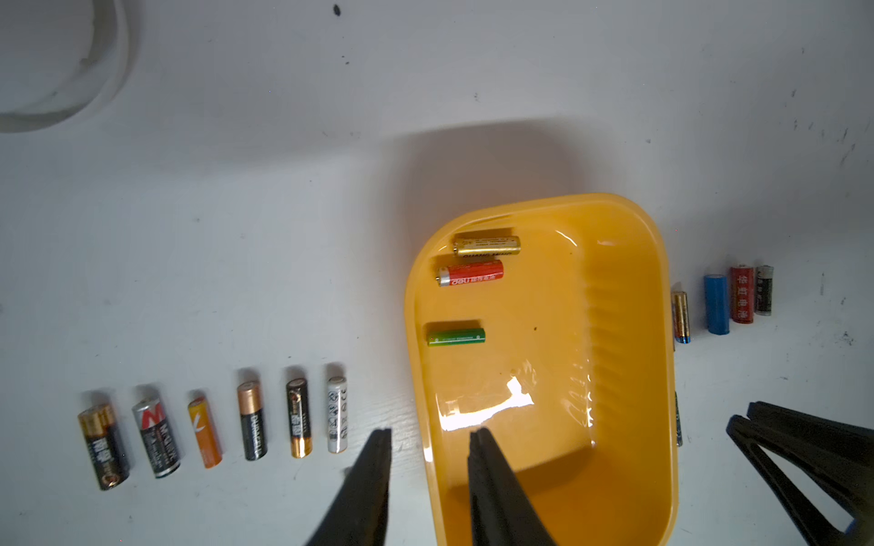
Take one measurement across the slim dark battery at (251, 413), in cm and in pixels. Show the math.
Actual size ~ 5.1 cm
Opposite edges: (247, 382), (257, 459)
Size in pixels = sqrt((257 - 247)**2 + (459 - 382)**2) = 78 px
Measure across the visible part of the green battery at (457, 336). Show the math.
Actual size ~ 4.3 cm
Opposite edges: (428, 339), (484, 335)
Size in pixels = sqrt((484 - 428)**2 + (339 - 335)**2) = 56 px
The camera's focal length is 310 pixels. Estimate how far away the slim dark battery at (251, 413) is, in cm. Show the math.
Distance from the camera = focal length * actual size / size in pixels = 310 * 5.1 / 78 = 20.3 cm
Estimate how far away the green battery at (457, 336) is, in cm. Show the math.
Distance from the camera = focal length * actual size / size in pixels = 310 * 4.3 / 56 = 23.8 cm
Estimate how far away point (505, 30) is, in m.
0.224
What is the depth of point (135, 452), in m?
0.208
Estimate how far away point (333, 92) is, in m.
0.208
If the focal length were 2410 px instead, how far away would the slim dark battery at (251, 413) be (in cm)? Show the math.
Distance from the camera = focal length * actual size / size in pixels = 2410 * 5.1 / 78 = 157.6 cm
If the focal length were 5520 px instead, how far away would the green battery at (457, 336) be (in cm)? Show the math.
Distance from the camera = focal length * actual size / size in pixels = 5520 * 4.3 / 56 = 423.9 cm
